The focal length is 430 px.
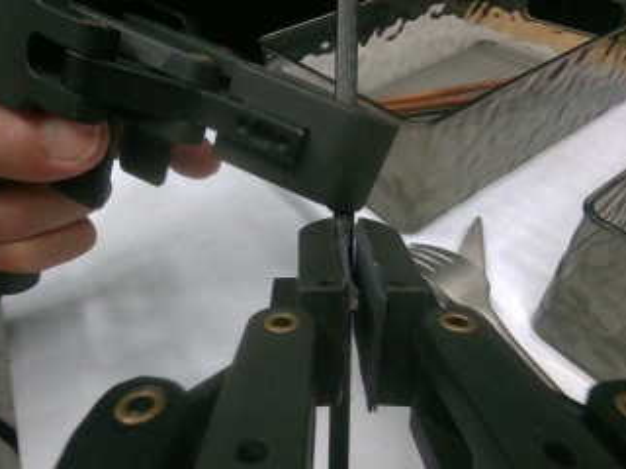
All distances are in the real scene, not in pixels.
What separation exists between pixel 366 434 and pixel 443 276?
0.082 m

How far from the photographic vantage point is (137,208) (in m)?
0.291

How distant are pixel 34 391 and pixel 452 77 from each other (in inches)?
15.18

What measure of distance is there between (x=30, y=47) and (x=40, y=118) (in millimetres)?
21

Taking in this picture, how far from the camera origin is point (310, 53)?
0.319m

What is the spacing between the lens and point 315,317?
77 mm

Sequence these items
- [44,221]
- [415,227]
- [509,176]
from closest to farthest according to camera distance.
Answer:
[44,221] < [415,227] < [509,176]

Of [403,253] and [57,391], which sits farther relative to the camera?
[57,391]

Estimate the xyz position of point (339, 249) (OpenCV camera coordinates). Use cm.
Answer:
(0.6, 0.3, 9.3)

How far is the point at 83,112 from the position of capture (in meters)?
0.092

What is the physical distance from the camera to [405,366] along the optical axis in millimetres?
80

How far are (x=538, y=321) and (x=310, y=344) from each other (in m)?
0.172

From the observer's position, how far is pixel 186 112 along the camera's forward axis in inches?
3.92

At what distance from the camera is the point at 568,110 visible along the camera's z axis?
285mm

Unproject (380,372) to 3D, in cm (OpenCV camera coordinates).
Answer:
(1.3, 2.6, 8.0)

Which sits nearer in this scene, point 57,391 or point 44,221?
point 44,221

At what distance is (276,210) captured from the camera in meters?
0.279

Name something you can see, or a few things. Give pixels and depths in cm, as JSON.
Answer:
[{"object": "stick", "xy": [345, 49], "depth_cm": 9.6}]
